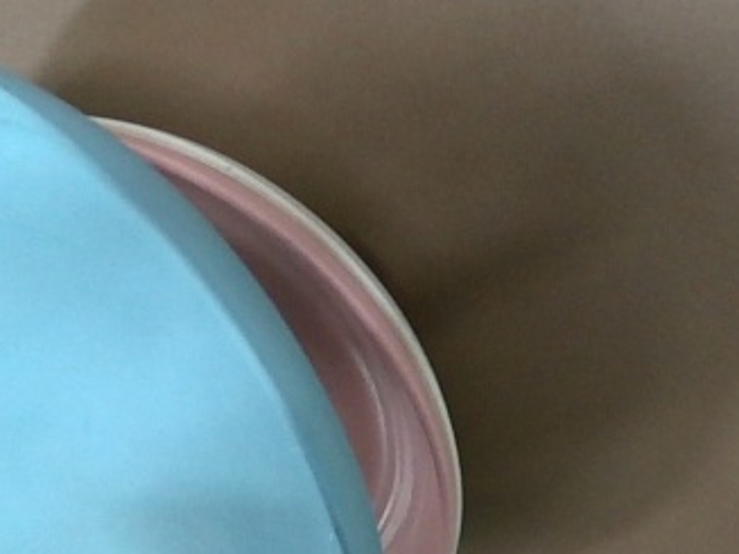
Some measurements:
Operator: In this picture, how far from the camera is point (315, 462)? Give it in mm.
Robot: Approximately 136 mm
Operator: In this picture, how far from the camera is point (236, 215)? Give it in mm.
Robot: Approximately 186 mm
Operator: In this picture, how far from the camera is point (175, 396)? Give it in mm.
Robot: Approximately 171 mm
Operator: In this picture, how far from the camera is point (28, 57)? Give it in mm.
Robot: Approximately 240 mm
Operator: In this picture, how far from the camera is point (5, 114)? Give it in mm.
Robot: Approximately 156 mm
